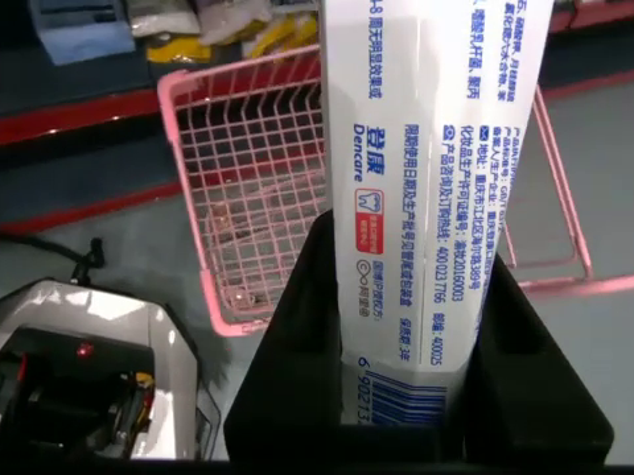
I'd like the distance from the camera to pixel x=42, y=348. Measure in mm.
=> Roughly 902 mm
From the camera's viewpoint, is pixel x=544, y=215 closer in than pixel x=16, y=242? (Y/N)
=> N
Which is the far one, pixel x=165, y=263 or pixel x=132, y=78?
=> Pixel x=165, y=263
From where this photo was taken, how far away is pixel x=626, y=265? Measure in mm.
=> Roughly 1396 mm
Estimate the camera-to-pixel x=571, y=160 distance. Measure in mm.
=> Roughly 1372 mm
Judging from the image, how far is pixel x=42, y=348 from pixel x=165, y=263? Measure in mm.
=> Roughly 333 mm
